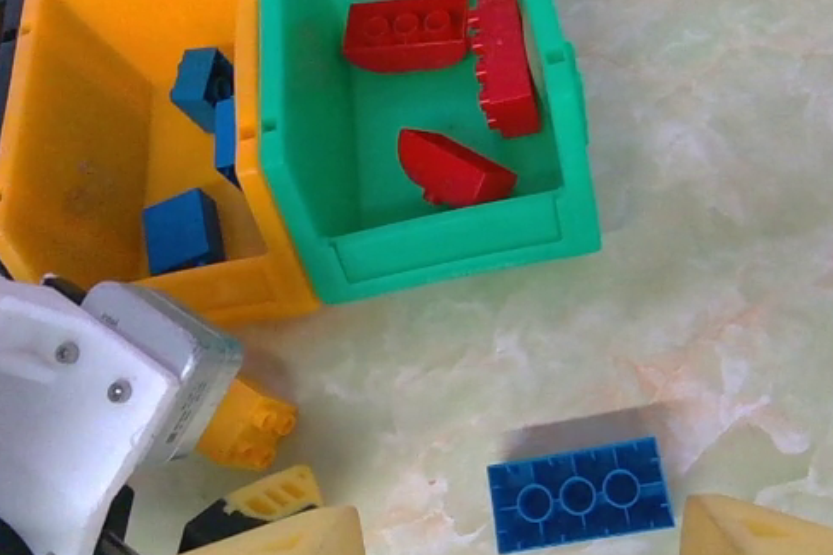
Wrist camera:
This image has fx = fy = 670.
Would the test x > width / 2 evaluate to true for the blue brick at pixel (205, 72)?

No.

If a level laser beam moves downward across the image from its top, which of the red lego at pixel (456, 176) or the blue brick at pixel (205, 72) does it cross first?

The blue brick.

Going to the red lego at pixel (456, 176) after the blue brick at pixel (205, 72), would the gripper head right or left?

Right.

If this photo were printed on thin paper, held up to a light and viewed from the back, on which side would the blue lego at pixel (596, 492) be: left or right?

Left.

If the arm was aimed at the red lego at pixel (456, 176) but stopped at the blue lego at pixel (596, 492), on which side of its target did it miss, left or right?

Right.

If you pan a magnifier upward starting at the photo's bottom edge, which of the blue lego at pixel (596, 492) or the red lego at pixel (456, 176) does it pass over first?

The blue lego.

